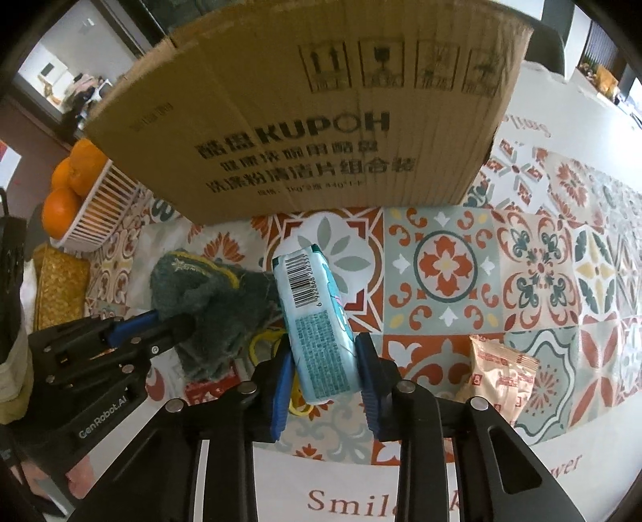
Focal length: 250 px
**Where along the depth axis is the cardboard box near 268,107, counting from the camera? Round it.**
Around 9 centimetres.

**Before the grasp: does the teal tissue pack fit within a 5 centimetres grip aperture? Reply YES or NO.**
YES.

